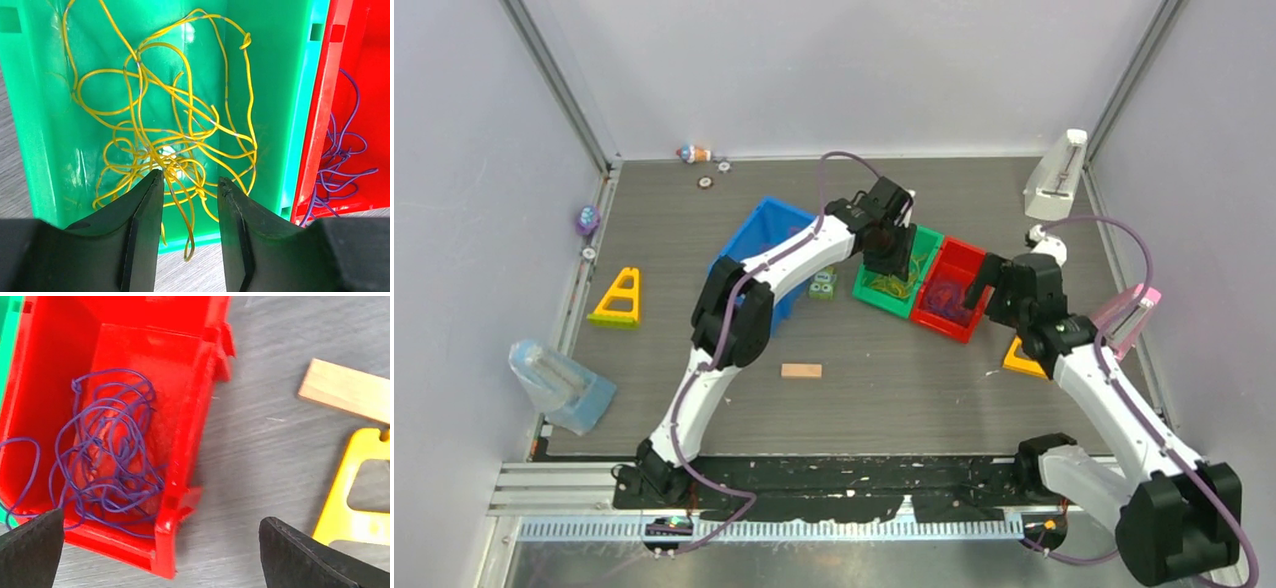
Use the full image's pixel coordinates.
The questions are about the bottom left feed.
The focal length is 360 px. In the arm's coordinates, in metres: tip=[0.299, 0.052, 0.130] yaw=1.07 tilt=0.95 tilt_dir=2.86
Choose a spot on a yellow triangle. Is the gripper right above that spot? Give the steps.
Yellow triangle: at (384, 498)
Where the gripper would land: (185, 517)
Gap right in the image ≈ 0.114 m
Gap up in the image ≈ 0.010 m
Image right, in the arm's axes = (cos(yaw), sin(yaw)) = (cos(1.07), sin(1.07)) = (0.480, 0.877)
Image up, in the arm's axes = (-sin(yaw), cos(yaw)) = (-0.877, 0.480)
Move = gap right × image right + gap up × image up = 0.114 × (0.480, 0.877) + 0.010 × (-0.877, 0.480) = (0.046, 0.105) m
New position = tip + move = (0.299, 0.052) + (0.046, 0.105) = (0.345, 0.157) m
Distance to move = √(0.046² + 0.105²) = 0.115 m
Lined up (within 0.02 m)? 0.115 ≥ 0.02, so no
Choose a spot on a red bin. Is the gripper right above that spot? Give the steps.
Red bin: at (145, 349)
Where the gripper would land: (185, 517)
Gap right in the image ≈ -0.048 m
Gap up in the image ≈ 0.122 m
Image right, in the arm's axes = (cos(yaw), sin(yaw)) = (cos(1.07), sin(1.07)) = (0.480, 0.877)
Image up, in the arm's axes = (-sin(yaw), cos(yaw)) = (-0.877, 0.480)
Move = gap right × image right + gap up × image up = -0.048 × (0.480, 0.877) + 0.122 × (-0.877, 0.480) = (-0.130, 0.016) m
New position = tip + move = (0.299, 0.052) + (-0.130, 0.016) = (0.169, 0.068) m
Distance to move = √((-0.130)² + 0.016²) = 0.131 m
Lined up (within 0.02 m)? 0.131 ≥ 0.02, so no
